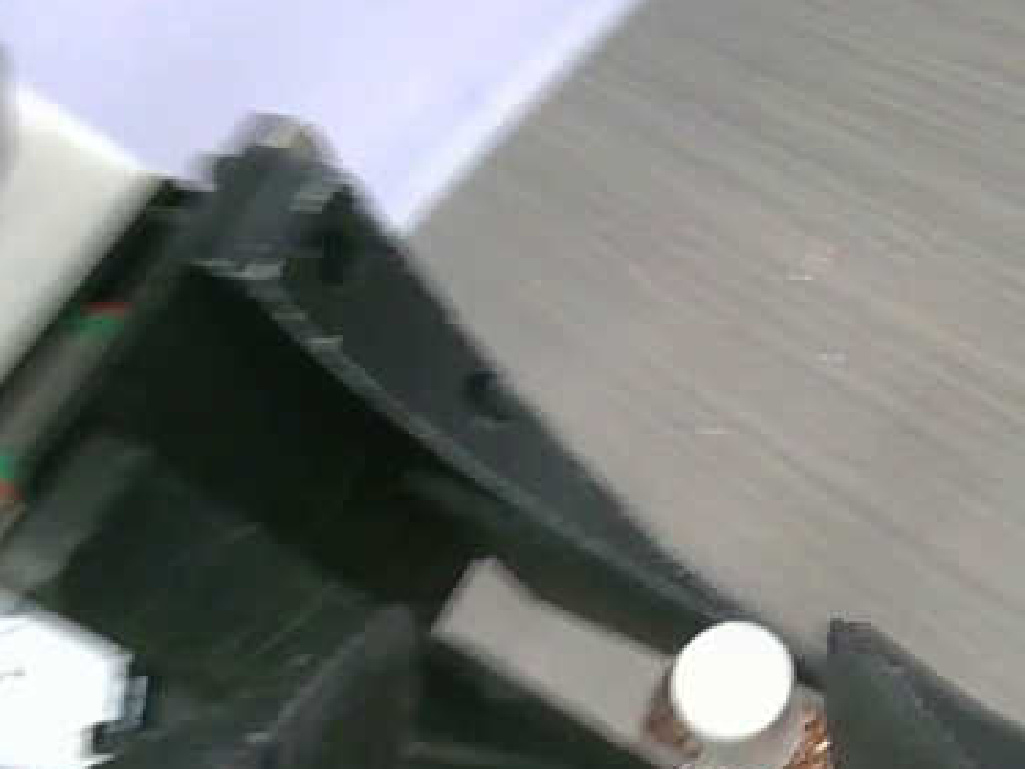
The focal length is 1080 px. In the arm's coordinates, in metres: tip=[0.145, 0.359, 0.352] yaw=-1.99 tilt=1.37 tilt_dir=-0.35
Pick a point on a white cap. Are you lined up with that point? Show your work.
White cap: pixel (735, 671)
Where the gripper would land if lowered vertically: (662, 701)
Offset right in the picture ≈ 0.017 m
Offset up in the picture ≈ -0.006 m, after correcting for the viewing angle (in raw pixels, the point is above the landing spot)
Picture right, in the arm's axes = (cos(yaw), sin(yaw)) = (cos(-1.99), sin(-1.99)) = (-0.407, -0.913)
Picture up, in the arm's axes = (-sin(yaw), cos(yaw)) = (0.913, -0.407)
Move = offset right · picture right + offset up · picture up = 0.017 · (-0.407, -0.913) + (-0.006) · (0.913, -0.407) = (-0.012, -0.013) m
Target = tip + move = (0.145, 0.359) + (-0.012, -0.013) = (0.133, 0.346) m
Length of the move = √((-0.012)² + (-0.013)²) = 0.018 m
Lined up (within 0.02 m)? 0.018 < 0.02, so yes
